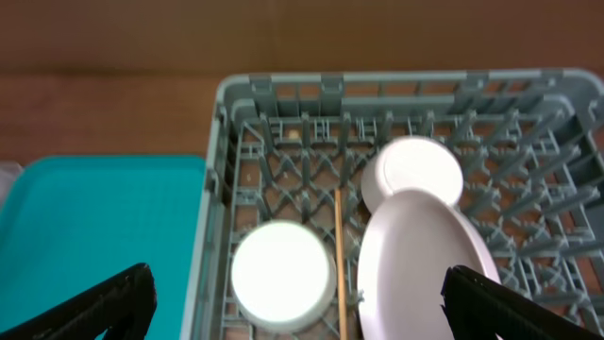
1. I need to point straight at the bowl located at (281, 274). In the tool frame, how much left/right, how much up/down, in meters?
0.018 meters to the left, 0.149 meters down.
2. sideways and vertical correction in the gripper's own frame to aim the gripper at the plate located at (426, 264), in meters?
0.118 meters to the right, 0.129 meters down.
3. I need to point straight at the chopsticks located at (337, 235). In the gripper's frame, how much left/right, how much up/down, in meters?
0.047 meters to the right, 0.169 meters down.
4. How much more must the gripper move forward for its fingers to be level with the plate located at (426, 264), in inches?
6.0 inches.
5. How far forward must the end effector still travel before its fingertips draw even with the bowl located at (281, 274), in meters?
0.160 meters.
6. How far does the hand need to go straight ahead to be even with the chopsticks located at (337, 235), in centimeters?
24.9 centimeters.
